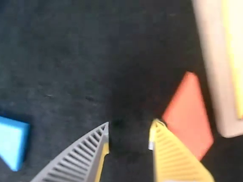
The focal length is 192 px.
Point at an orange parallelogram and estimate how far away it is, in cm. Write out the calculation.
Pixel: (187, 114)
Edge pixels: (166, 122), (207, 113)
Size in the image = sqrt((207 - 166)^2 + (122 - 113)^2) = 42 px
True size ≈ 2.7 cm
Depth = focal length * true size / size in the image = 192 * 2.7 / 42 = 12.3 cm
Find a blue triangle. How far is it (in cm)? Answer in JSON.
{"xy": [9, 138], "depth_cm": 12.1}
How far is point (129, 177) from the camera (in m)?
0.146
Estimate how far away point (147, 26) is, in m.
0.106
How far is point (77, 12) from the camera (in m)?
0.104
